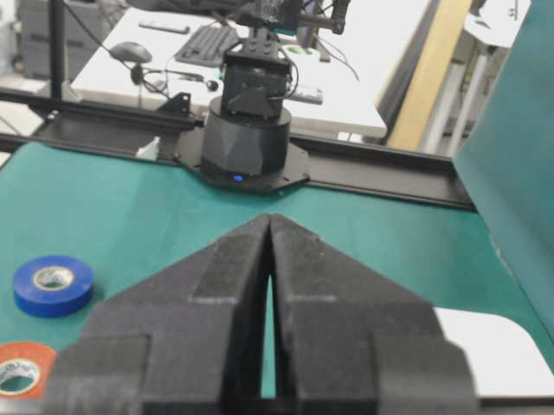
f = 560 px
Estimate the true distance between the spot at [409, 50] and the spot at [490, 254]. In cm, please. 194.7
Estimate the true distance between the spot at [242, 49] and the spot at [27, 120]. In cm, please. 40.4
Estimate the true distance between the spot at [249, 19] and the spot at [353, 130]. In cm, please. 63.3
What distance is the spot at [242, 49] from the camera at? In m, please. 0.719
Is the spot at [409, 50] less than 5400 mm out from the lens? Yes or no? Yes.
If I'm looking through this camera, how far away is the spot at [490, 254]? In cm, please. 74.9
